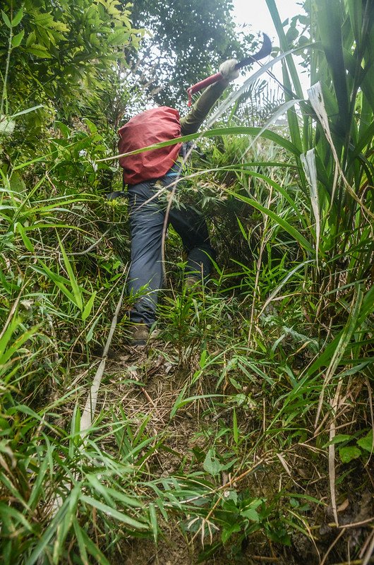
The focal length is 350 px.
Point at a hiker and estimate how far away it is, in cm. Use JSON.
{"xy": [152, 207], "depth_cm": 209.4}
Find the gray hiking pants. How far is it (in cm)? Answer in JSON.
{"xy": [153, 244], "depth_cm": 201.7}
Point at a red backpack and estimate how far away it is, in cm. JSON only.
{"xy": [145, 138], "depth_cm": 216.6}
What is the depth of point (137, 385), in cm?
145.3
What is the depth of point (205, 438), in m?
1.184
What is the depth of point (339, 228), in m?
1.112
